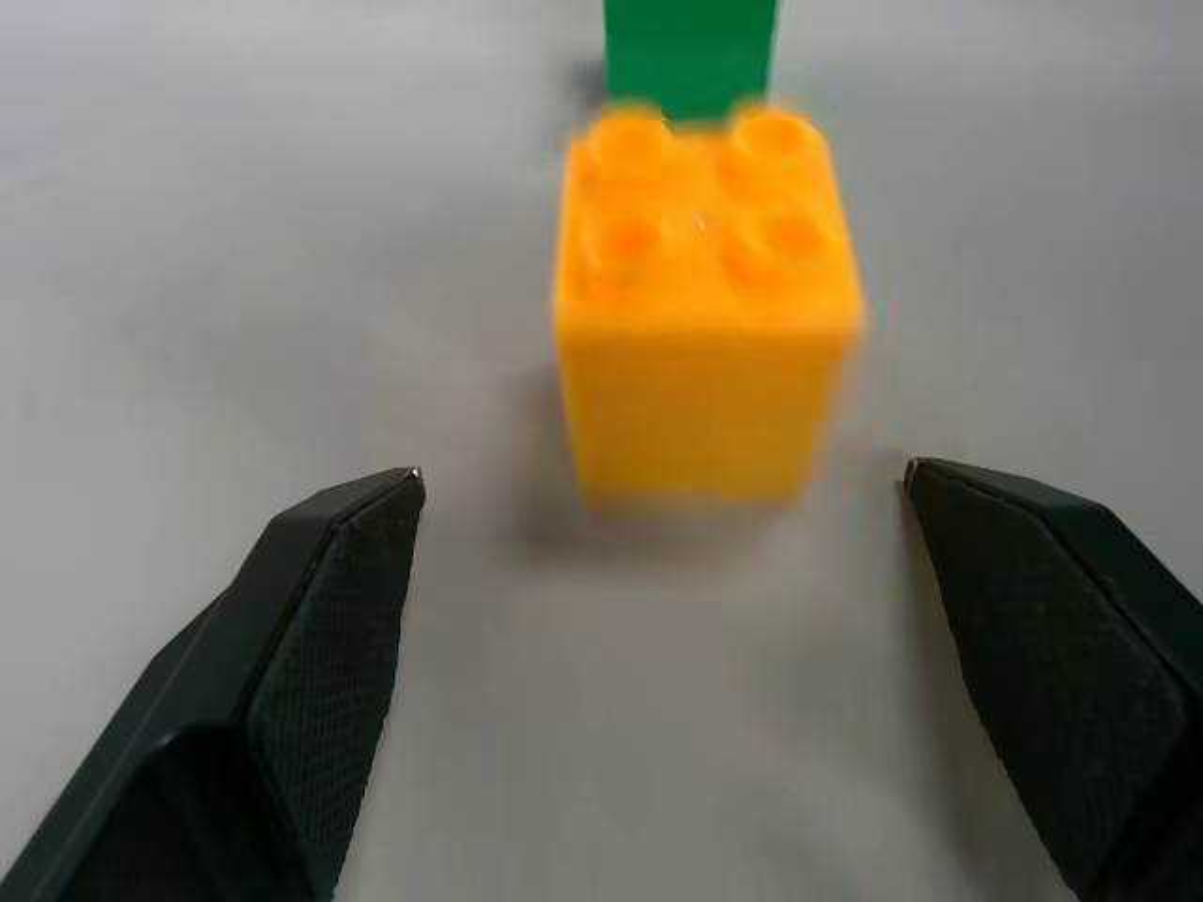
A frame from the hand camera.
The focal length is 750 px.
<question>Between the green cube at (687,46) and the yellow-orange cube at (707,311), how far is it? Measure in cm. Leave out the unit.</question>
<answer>7.9</answer>
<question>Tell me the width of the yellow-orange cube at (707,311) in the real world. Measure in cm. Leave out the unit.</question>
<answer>3.1</answer>
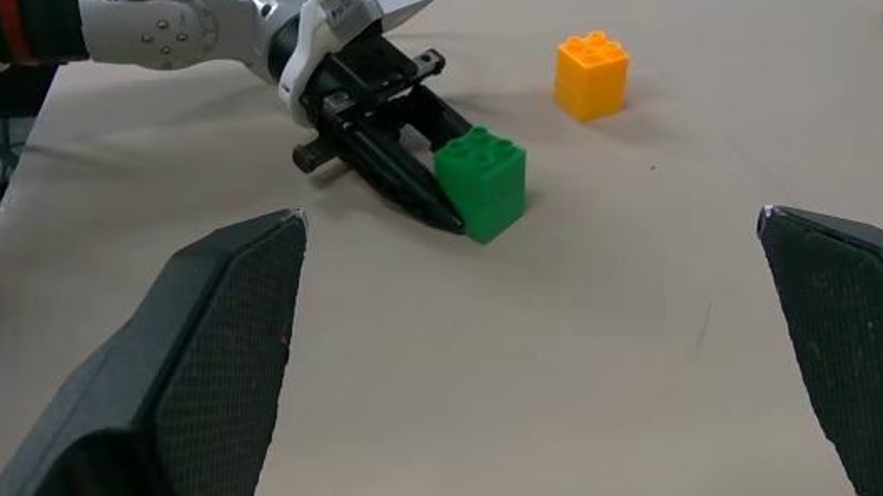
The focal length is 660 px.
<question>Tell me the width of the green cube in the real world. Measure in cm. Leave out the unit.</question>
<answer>3.9</answer>
